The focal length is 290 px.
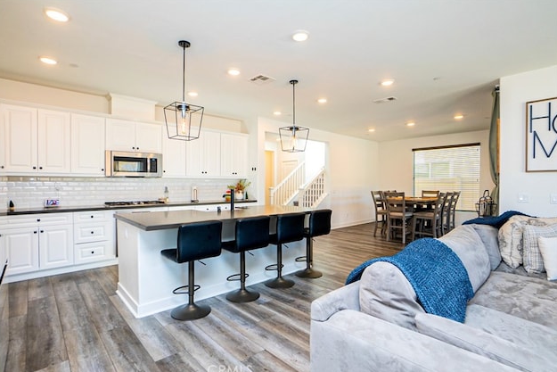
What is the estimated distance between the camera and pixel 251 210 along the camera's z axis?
380cm

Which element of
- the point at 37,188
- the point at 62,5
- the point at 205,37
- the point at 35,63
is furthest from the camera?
the point at 37,188

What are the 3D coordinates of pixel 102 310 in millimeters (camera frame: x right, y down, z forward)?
(-1770, 1252, 2902)

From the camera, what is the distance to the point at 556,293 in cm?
218

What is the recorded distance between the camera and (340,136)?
8234 mm

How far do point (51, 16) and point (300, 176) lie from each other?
741cm

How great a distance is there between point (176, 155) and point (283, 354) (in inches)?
163

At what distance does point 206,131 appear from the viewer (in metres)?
5.71

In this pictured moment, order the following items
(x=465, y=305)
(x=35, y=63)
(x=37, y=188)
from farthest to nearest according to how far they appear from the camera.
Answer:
(x=37, y=188), (x=35, y=63), (x=465, y=305)

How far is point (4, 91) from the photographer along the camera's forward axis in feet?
13.0

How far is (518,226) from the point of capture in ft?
9.45

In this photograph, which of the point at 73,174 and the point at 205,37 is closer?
the point at 205,37

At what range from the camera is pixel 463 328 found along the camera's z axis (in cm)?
126

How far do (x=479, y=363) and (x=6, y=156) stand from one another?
5.17m

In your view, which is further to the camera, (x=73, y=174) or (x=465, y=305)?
(x=73, y=174)

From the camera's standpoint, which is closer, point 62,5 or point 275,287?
point 62,5

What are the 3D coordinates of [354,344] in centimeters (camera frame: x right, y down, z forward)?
(33, 69, 127)

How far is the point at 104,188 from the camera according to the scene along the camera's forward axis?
4.83m

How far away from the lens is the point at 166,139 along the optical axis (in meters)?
5.20

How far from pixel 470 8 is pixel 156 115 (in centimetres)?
483

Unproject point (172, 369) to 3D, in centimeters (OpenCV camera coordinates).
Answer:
(-74, 127, 201)

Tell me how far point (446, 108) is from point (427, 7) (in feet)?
12.3

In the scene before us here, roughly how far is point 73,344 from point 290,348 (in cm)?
173
